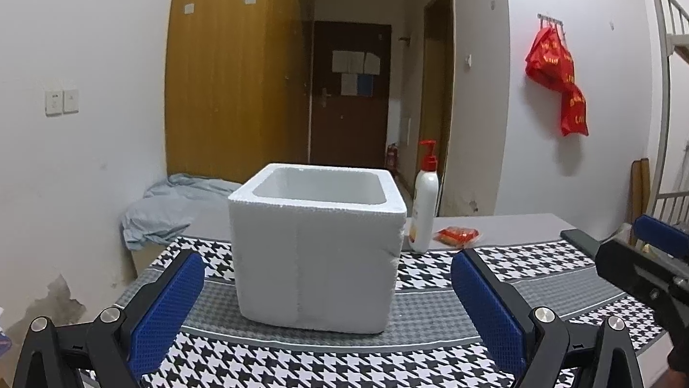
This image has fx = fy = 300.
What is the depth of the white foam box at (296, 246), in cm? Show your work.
True size ≈ 17.7 cm
Edges: (230, 242), (400, 253)
Size in pixels = √((400 − 230)² + (253 − 242)²) = 170 px
Depth = focal length × true size / size in pixels = 300 × 17.7 / 170 = 31.2 cm
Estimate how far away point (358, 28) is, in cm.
376.8
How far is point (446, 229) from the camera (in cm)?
56.0
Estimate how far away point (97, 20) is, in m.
0.85
